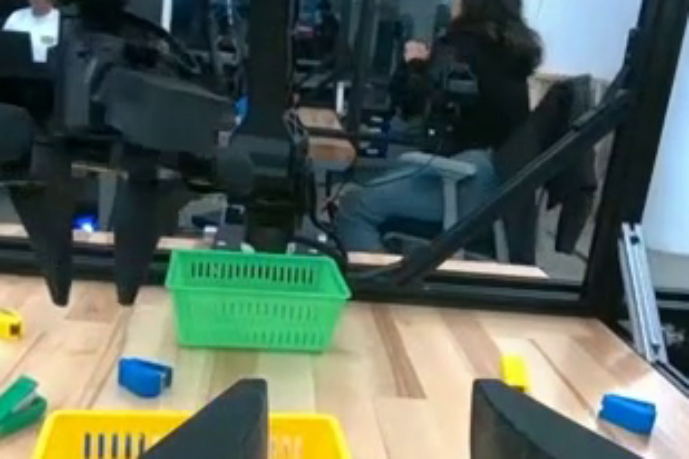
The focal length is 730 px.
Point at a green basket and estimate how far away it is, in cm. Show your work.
Pixel: (255, 299)
Endpoints: (171, 297), (345, 305)
Size in pixels = √((345 − 171)² + (305 − 297)²) = 174 px
Real size ≈ 14.4 cm
Depth = focal length × real size ÷ size in pixels = 730 × 14.4 ÷ 174 = 60.4 cm
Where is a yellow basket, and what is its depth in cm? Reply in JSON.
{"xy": [92, 442], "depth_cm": 37.8}
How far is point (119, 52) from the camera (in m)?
0.378
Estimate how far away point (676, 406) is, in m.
0.595
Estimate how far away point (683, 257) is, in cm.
360.0
